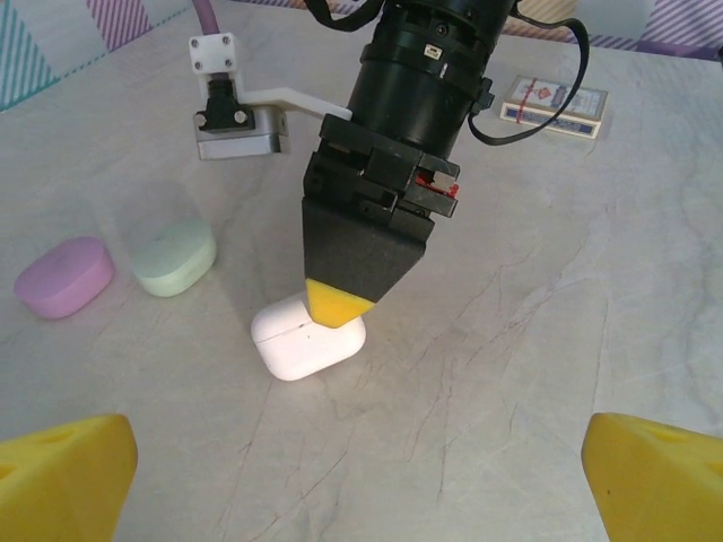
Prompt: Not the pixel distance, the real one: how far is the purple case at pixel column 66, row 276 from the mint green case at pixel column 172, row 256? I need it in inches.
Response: 2.7

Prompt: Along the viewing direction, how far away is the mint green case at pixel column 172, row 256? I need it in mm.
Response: 288

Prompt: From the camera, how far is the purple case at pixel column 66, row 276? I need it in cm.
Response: 28.2

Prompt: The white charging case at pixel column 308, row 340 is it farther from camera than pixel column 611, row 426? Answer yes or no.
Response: Yes

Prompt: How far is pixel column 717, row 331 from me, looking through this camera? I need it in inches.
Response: 10.4

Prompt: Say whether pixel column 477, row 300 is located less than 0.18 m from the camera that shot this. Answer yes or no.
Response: No

